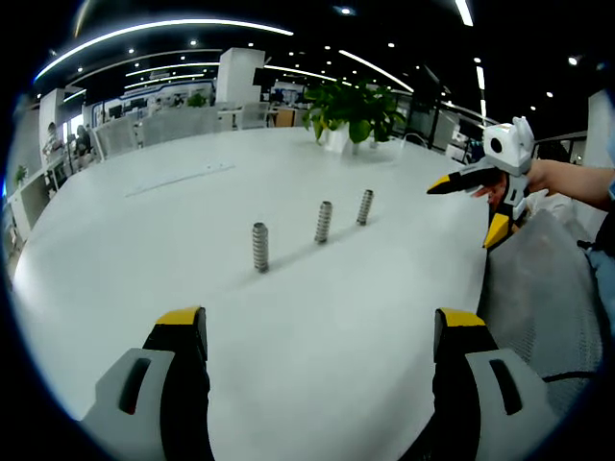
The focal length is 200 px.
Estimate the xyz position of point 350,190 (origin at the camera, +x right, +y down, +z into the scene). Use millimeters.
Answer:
(76, -75, 435)

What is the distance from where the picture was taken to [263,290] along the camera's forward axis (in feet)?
0.641

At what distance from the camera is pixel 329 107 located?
607mm

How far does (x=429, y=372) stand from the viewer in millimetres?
128

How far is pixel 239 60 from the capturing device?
11.406ft

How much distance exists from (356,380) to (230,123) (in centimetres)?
328.4

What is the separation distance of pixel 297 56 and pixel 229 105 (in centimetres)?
319.1

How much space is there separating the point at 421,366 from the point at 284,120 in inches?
187.56

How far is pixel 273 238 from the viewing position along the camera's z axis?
0.879 ft

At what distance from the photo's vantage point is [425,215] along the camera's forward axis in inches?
15.32

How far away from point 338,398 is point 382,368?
47mm

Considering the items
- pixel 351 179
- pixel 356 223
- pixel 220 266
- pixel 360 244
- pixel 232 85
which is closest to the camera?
pixel 220 266

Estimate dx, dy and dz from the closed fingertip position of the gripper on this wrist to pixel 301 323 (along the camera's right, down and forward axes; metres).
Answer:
(-0.017, 0.031, 0.055)

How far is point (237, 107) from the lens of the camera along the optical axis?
115.14 inches

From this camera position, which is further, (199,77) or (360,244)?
(199,77)

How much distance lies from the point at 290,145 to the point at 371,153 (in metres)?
0.354

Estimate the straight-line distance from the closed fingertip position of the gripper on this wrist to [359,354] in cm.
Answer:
7.2

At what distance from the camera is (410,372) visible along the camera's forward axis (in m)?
0.130

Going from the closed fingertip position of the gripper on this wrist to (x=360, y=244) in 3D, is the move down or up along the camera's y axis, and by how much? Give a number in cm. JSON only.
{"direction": "up", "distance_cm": 3.1}

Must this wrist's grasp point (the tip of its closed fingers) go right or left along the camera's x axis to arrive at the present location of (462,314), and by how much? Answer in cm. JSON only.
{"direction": "right", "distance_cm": 7.6}

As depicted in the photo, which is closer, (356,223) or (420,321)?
(420,321)

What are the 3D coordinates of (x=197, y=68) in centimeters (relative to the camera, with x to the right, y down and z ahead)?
(-332.3, -440.2, 370.3)

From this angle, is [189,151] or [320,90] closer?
[189,151]

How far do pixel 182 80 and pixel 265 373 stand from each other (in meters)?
6.670

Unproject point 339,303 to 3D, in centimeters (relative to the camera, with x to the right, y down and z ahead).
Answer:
(2.4, 8.0, 19.3)

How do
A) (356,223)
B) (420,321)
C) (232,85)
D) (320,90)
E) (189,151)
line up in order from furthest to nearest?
(232,85)
(320,90)
(189,151)
(356,223)
(420,321)

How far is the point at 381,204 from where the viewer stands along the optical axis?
1.317ft
